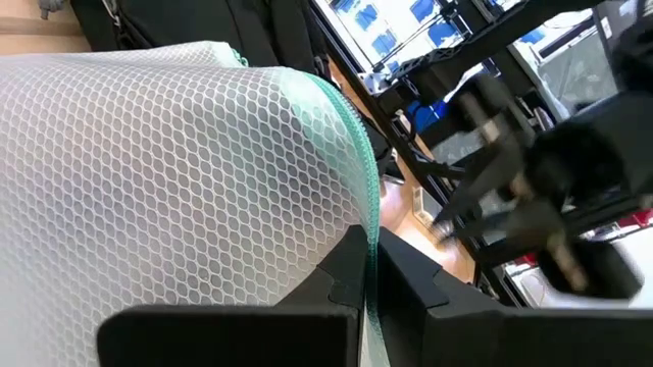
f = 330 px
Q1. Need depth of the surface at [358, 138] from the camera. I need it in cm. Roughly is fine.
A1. 11cm

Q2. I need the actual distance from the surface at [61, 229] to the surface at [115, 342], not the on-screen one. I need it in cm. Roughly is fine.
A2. 11cm

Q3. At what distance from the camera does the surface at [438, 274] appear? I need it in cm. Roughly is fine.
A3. 7cm

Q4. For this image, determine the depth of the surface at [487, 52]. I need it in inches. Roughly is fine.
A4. 21in

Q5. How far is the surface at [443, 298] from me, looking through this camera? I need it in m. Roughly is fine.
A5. 0.06m

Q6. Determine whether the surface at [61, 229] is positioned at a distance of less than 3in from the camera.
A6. Nope

